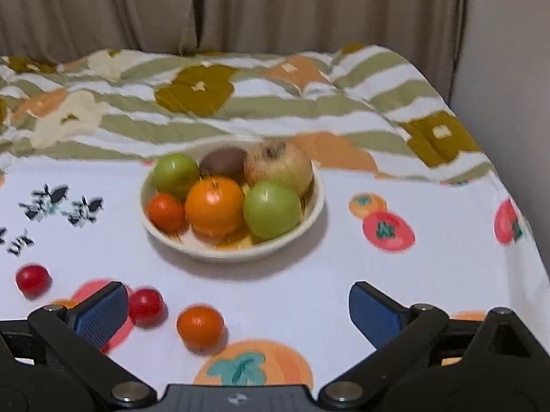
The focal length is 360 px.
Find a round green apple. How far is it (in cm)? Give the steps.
Pixel: (272, 205)
Endpoints: (245, 221), (297, 195)
Apparent size = √((297 − 245)² + (221 − 195)²) = 58 px
Real size ≈ 5.3 cm
Depth = focal length × real size / apparent size = 360 × 5.3 / 58 = 32.9 cm
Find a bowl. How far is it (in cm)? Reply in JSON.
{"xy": [204, 250], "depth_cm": 31.1}
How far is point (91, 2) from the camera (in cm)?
123.6
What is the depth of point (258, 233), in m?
0.328
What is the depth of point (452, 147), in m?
0.736
